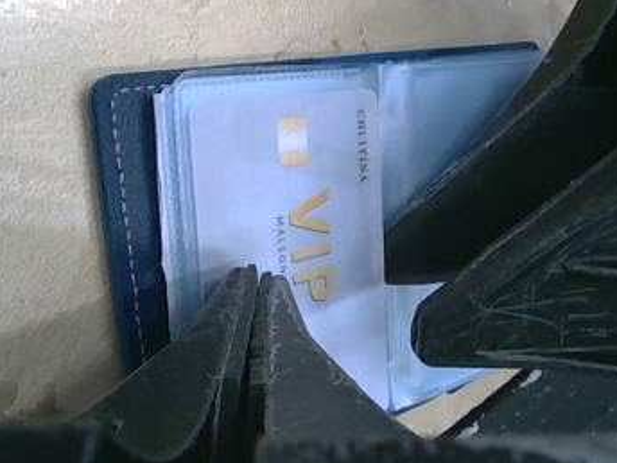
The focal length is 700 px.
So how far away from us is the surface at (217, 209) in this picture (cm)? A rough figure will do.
approximately 15 centimeters
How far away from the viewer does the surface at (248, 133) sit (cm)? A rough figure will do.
approximately 15 centimeters
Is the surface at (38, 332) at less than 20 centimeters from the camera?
yes
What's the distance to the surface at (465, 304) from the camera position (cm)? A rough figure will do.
approximately 15 centimeters
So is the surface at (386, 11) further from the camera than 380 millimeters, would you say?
no
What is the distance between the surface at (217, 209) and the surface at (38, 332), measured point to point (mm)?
approximately 43 millimeters
